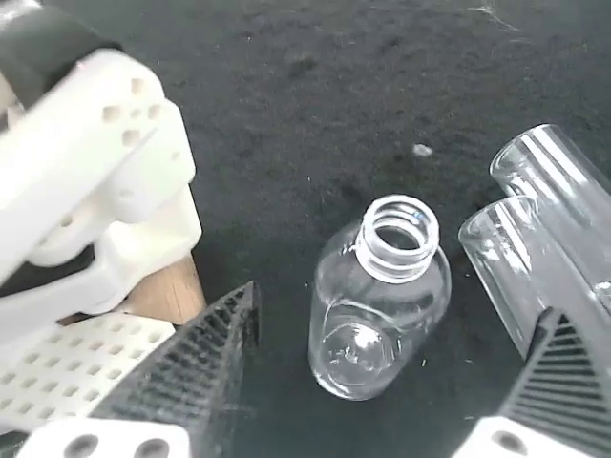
- At what distance from the camera does pixel [176, 61] appear? Round it.
- Approximately 30 cm.
- Which has the larger depth value, pixel [507, 309] or pixel [508, 138]?
- Pixel [508, 138] is further.
- Looking at this photo, what's the depth of pixel [247, 406]? Round it.
- Roughly 19 cm.
- From the camera's point of view, which is nearer: pixel [452, 138] or pixel [389, 27]?
- The nearer one is pixel [452, 138].
- From this vantage point, how far off is pixel [437, 216]? Round it.
- The camera is 24 cm from pixel [437, 216].
- Judging from the image, how far is pixel [247, 406] from pixel [507, 309]? Round it.
- The distance is about 12 cm.
